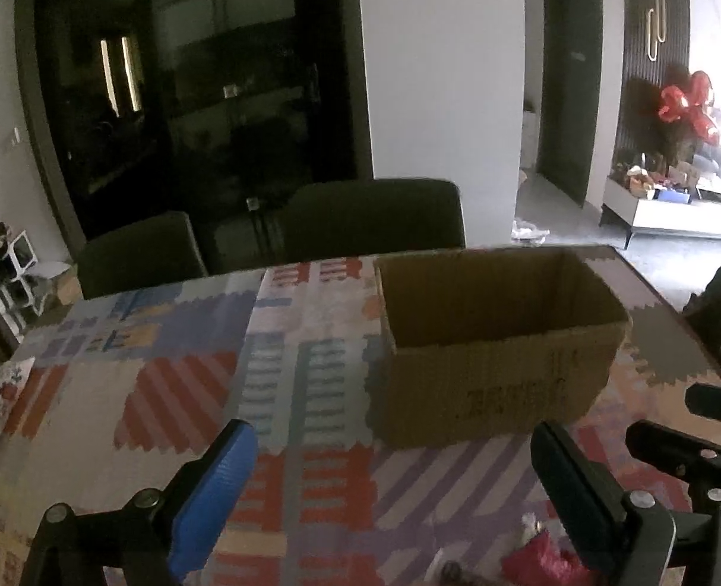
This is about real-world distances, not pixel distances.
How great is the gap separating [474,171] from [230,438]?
4.757 ft

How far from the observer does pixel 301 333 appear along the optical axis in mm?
536

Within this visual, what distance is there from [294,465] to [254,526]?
8.4 cm

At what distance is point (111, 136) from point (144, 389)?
156.8 centimetres

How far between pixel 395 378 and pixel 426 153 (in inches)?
47.61

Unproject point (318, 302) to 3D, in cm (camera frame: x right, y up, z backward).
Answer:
(-6.9, -1.5, -59.5)

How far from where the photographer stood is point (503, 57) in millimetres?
1076

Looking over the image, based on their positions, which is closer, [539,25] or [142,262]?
[142,262]

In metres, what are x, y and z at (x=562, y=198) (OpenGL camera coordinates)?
(1.677, 0.838, -2.681)

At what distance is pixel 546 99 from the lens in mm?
2825

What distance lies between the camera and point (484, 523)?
0.282 m

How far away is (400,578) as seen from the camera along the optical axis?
0.251 metres

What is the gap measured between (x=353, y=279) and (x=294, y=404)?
26.7 centimetres

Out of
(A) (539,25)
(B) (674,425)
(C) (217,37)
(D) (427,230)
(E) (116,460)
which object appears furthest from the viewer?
(A) (539,25)

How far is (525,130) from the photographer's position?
3058 mm

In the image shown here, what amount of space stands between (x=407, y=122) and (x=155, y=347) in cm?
111.9

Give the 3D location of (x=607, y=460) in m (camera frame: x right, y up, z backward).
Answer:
(0.271, -0.181, -0.303)

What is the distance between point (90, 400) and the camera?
1.522ft

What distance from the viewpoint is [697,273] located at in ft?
5.449

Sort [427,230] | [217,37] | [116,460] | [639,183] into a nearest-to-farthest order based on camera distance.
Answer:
1. [116,460]
2. [427,230]
3. [217,37]
4. [639,183]

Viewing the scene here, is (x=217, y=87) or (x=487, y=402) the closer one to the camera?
(x=487, y=402)

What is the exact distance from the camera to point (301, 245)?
29.95 inches

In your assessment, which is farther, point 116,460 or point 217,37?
point 217,37
